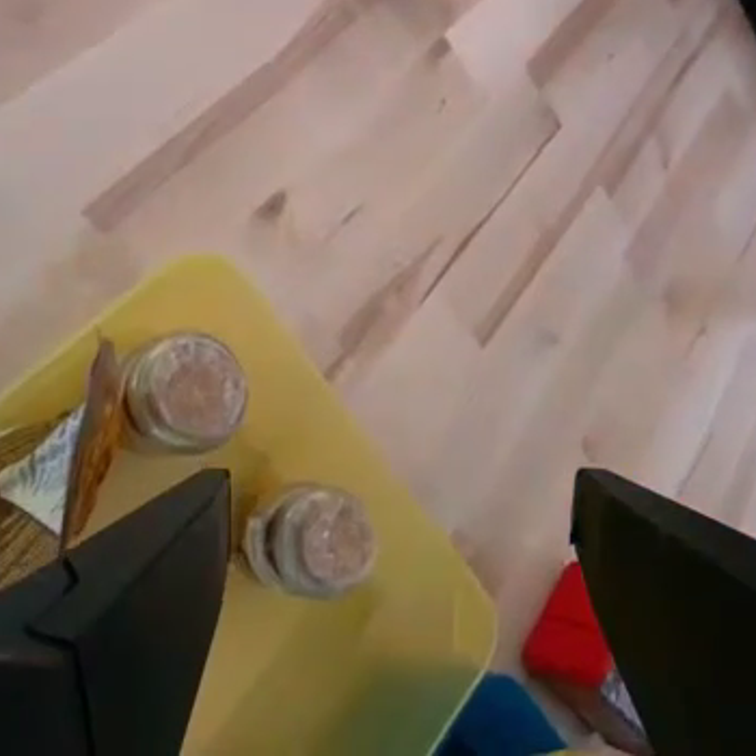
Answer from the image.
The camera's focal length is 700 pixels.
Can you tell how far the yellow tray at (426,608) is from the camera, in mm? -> about 282 mm
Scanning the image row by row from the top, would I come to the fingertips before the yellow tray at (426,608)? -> yes
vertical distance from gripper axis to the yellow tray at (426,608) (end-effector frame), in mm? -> 129 mm down
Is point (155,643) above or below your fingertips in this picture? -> below
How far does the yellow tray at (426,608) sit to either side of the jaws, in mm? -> 22 mm to the right
